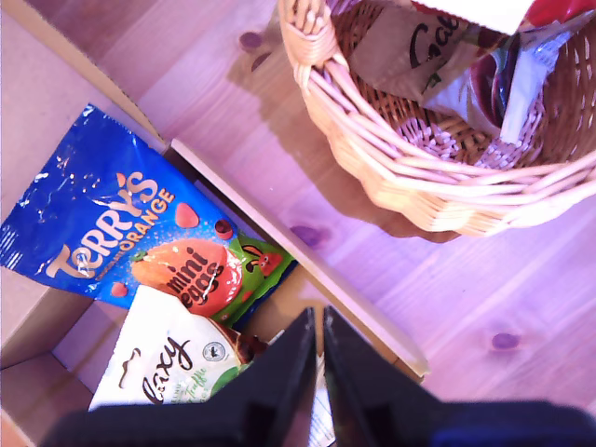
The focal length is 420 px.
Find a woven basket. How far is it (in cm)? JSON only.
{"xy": [425, 167], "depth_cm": 17.6}
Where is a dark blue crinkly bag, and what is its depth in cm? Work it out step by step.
Location: (108, 221)
Endpoints: (35, 176), (235, 320)
Span in the image = sqrt((235 - 35)**2 + (320 - 176)**2) = 246 px
Real span ~ 15.1 cm
Distance from the camera = focal length * real span / span in the image = 420 * 15.1 / 246 = 25.8 cm
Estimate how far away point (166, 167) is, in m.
0.248
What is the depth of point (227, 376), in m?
0.271
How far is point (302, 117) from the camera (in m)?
0.307
